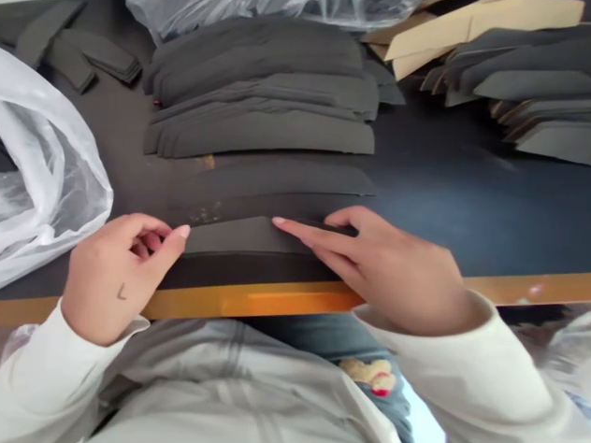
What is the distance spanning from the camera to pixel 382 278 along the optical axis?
267mm

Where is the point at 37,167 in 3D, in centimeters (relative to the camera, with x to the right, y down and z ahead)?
(-23.5, -6.1, 21.5)

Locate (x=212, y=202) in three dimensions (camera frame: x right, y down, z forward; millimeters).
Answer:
(-78, -22, 298)

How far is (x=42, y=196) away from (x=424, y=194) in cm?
36.9

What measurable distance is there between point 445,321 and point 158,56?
0.370 metres

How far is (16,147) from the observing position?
0.676 feet

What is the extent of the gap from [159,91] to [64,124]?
4.40 inches

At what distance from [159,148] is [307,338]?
34.5cm

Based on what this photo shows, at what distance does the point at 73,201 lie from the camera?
0.249 m

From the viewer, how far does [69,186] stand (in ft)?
0.830

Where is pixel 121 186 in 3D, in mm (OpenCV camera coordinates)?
(-174, -44, 275)

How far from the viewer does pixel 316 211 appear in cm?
32.4

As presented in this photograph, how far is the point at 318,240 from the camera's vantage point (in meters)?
0.285

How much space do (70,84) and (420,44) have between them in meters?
0.405

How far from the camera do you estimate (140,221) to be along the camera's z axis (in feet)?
0.749

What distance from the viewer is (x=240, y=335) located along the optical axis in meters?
0.398

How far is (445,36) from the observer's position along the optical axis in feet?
1.197
